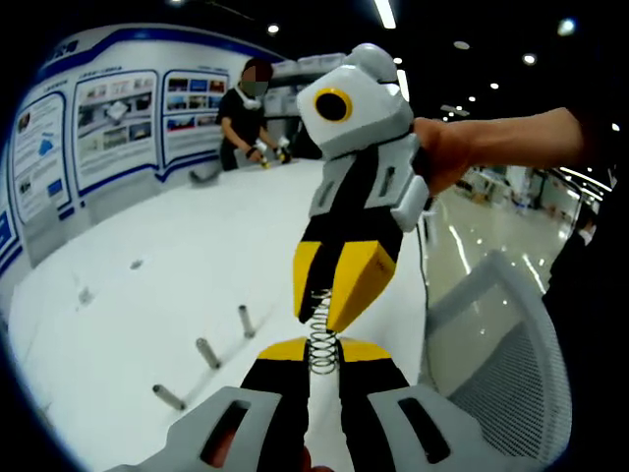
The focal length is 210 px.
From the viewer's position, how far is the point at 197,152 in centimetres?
196.9

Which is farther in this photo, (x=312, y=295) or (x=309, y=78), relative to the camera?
(x=309, y=78)

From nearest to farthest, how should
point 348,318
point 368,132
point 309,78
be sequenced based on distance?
point 348,318
point 368,132
point 309,78

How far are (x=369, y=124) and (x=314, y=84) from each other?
0.156 ft

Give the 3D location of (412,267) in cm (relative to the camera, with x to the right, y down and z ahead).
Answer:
(20.8, 5.9, 42.5)

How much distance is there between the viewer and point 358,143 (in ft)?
0.451

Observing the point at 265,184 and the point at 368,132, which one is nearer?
the point at 368,132

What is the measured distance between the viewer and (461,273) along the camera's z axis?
1669 mm

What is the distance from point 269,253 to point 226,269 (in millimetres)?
104

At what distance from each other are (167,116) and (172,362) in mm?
2315

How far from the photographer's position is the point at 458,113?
13.467ft

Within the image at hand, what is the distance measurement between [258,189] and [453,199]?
4.518 metres

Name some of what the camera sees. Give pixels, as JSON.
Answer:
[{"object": "mesh chair", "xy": [502, 354]}, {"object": "small steel spring", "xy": [322, 331]}]

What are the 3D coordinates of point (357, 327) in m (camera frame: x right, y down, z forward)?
(0.058, 0.128, 0.286)

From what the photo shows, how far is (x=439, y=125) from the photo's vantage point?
0.137m

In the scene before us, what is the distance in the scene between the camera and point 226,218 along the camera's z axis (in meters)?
0.590

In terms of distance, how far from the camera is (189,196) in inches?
31.25

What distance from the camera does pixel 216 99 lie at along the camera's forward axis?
74.33 inches
